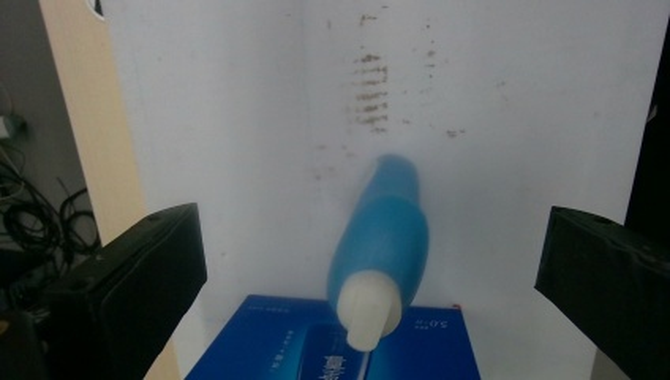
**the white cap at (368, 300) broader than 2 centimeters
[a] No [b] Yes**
[b]

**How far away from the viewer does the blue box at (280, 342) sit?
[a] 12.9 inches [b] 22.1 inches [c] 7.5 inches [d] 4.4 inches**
[a]

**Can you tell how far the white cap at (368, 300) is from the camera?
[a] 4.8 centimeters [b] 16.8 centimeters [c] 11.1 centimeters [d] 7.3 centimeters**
[b]

